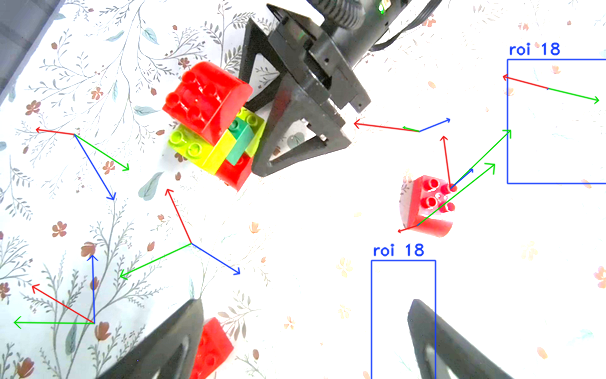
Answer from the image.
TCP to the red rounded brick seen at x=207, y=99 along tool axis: 7.8 centimetres
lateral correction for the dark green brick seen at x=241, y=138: left 4.9 centimetres
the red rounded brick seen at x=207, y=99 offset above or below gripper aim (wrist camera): up 7.5 centimetres
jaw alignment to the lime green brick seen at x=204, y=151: left 6.7 centimetres, up 4.4 centimetres
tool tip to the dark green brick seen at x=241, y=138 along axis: 10.9 centimetres
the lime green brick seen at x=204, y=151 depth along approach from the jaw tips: 7.9 centimetres
